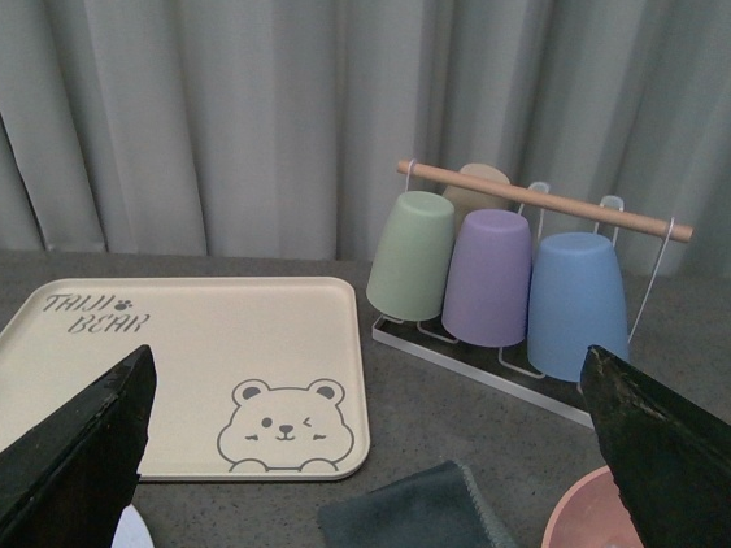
In this wrist-cam shot, is the cup rack near (504, 369) on the left or the right side of the fingers?
right
What distance along the pointing axis separates the jaws from the pink bowl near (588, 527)? Round it. Write numbers in words.
ten centimetres
In the approach direction, what's the distance between the fingertips and the cup rack near (504, 369)? Round it. Write numbers in words.
twenty-nine centimetres
on the wrist cam picture how far up or down is the cup rack near (504, 369) from where the fingers aim
Round it. Write numbers in words.
down by twenty-eight centimetres
to point at the pink bowl how must the gripper move in left right and up down
Round it. Write numbers in words.
right by sixteen centimetres and down by twenty-three centimetres
